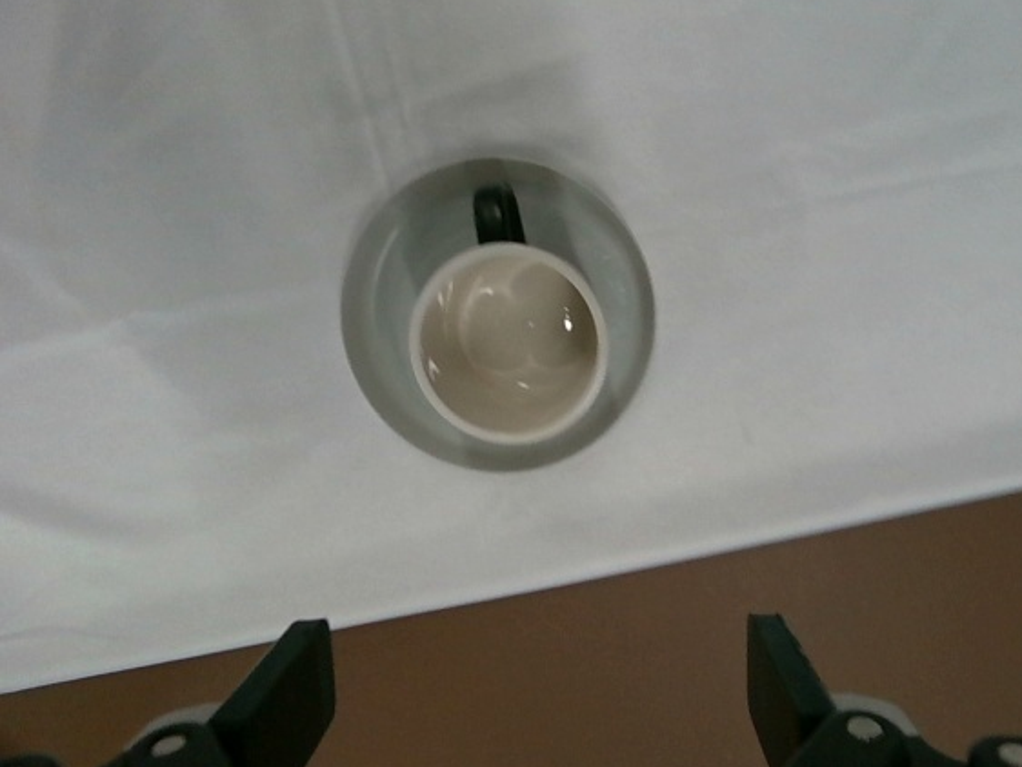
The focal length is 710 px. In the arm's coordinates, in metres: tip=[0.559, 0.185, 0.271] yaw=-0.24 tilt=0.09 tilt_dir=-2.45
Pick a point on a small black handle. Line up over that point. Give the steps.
Small black handle: at (495, 204)
Where the gripper would land: (587, 391)
Gap right in the picture ≈ -0.041 m
Gap up in the picture ≈ 0.106 m
Picture right, in the arm's axes = (cos(yaw), sin(yaw)) = (cos(-0.24), sin(-0.24)) = (0.971, -0.238)
Picture up, in the arm's axes = (-sin(yaw), cos(yaw)) = (0.238, 0.971)
Move = gap right · picture right + gap up · picture up = -0.041 · (0.971, -0.238) + 0.106 · (0.238, 0.971) = (-0.015, 0.113) m
New position = tip + move = (0.559, 0.185) + (-0.015, 0.113) = (0.544, 0.298) m
Length of the move = √((-0.015)² + 0.113²) = 0.114 m
Lined up already (within 0.02 m)? 0.114 ≥ 0.02, so no
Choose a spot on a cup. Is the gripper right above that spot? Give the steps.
Cup: at (506, 328)
Where the gripper would land: (587, 391)
Gap right in the picture ≈ -0.048 m
Gap up in the picture ≈ 0.037 m
Picture right, in the arm's axes = (cos(yaw), sin(yaw)) = (cos(-0.24), sin(-0.24)) = (0.971, -0.238)
Picture up, in the arm's axes = (-sin(yaw), cos(yaw)) = (0.238, 0.971)
Move = gap right · picture right + gap up · picture up = -0.048 · (0.971, -0.238) + 0.037 · (0.238, 0.971) = (-0.038, 0.047) m
New position = tip + move = (0.559, 0.185) + (-0.038, 0.047) = (0.521, 0.232) m
Length of the move = √((-0.038)² + 0.047²) = 0.060 m
Lined up (within 0.02 m)? 0.060 ≥ 0.02, so no
